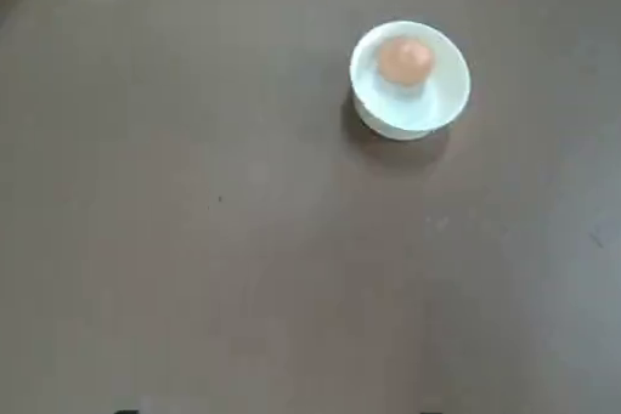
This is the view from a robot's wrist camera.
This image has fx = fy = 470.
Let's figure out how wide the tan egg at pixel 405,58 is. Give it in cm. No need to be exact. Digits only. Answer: 6
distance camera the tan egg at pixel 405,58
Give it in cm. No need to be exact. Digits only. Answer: 47
